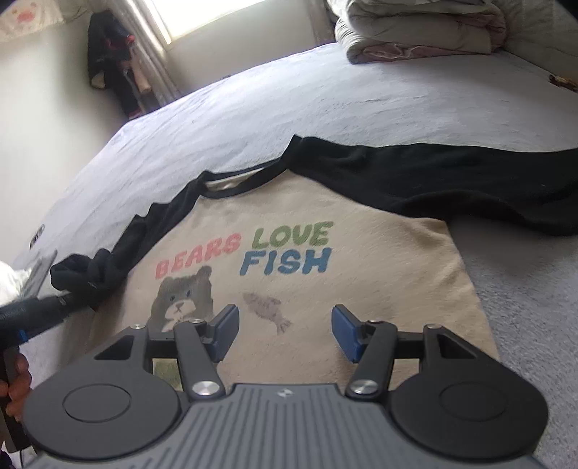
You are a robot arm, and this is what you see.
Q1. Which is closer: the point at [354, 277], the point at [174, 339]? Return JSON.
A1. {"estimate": "point at [174, 339]"}

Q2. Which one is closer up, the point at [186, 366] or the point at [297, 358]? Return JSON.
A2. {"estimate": "point at [186, 366]"}

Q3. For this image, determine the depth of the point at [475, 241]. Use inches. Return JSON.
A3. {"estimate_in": 6.6}

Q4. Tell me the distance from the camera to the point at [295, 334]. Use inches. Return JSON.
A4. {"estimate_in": 6.9}

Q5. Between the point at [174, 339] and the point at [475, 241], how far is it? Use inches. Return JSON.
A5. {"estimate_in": 8.1}

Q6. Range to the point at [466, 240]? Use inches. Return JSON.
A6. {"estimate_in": 6.8}

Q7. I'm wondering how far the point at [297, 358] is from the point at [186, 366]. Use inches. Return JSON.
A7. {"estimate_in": 4.3}

